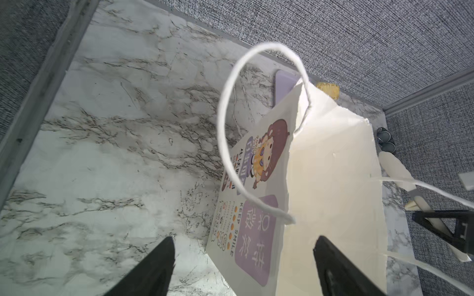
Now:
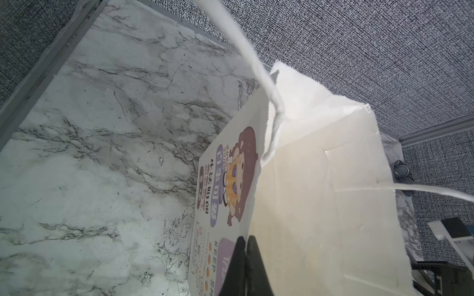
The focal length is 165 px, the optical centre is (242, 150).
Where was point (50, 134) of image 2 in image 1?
[72, 124]
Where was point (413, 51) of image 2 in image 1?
[388, 23]
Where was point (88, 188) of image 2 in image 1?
[112, 168]
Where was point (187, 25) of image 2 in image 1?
[177, 13]
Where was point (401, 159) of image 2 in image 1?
[385, 127]
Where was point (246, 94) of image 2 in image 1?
[239, 77]
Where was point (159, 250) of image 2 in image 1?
[179, 215]
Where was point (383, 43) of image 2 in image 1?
[362, 18]
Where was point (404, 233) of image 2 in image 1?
[388, 191]
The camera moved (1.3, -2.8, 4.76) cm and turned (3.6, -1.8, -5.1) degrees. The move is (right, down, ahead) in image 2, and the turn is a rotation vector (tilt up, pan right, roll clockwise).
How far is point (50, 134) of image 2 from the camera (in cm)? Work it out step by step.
Same point in image 1: (72, 124)
Lens distortion: small
With the camera's turn undone = (72, 124) rotated by (-3.6, 1.8, 5.1) degrees = (86, 121)
Shift in x = 86 − 50 = 36 px
Pixels from centre = 86 − 242 = -156 px
Depth = (focal length × move right − pixels from centre × move ahead) ÷ shift = (165 × 1.3 − (-156) × 4.76) ÷ 36 = (214.5 − (-742.56)) ÷ 36 = 957.06 ÷ 36 = 26.6 cm
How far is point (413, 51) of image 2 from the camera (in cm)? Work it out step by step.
Same point in image 1: (388, 23)
Lens distortion: small, but non-square pixels can throw off triangulation
Estimated depth ≈ 45.3 cm
